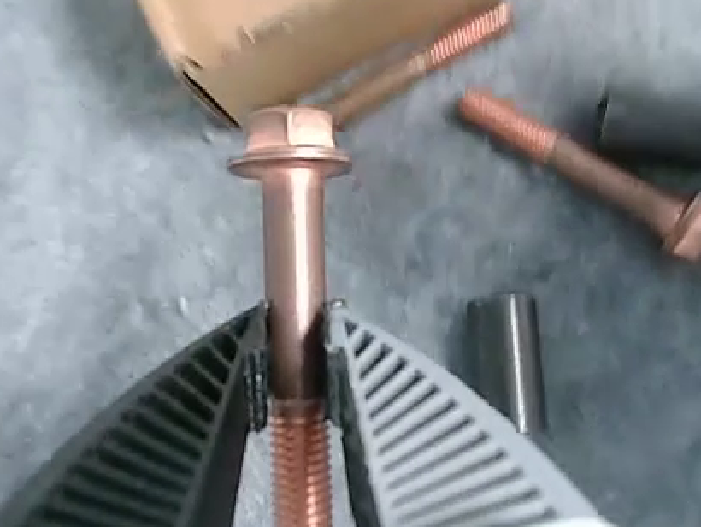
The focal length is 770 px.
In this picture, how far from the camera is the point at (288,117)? About 13.4 cm
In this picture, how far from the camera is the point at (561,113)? About 22.4 cm
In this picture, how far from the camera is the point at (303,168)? About 13.7 cm
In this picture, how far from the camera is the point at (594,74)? About 22.3 cm
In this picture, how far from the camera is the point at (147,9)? About 19.5 cm
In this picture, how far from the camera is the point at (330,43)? About 21.1 cm
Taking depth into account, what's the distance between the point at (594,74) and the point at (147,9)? About 12.7 cm
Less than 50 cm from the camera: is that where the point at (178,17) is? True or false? True
